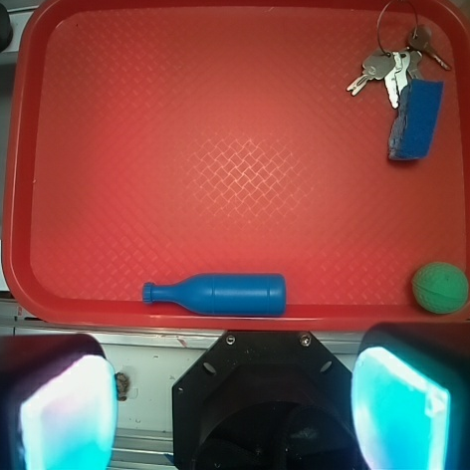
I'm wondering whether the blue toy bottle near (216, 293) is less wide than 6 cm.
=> Yes
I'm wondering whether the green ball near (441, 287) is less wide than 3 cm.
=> No
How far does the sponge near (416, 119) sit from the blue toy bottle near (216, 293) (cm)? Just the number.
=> 21.9
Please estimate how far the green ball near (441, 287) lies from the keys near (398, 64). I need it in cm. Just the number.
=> 20.0
